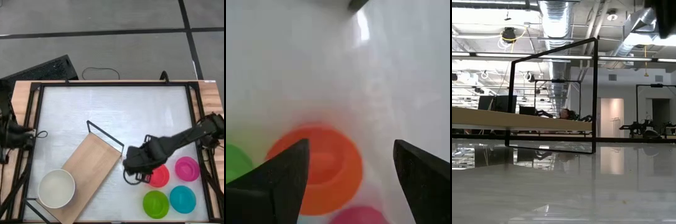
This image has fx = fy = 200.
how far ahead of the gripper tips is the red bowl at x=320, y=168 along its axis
Around 149 mm forward.

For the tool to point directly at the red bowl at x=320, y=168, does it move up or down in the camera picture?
It's down.

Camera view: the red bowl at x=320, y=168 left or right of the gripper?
Left!

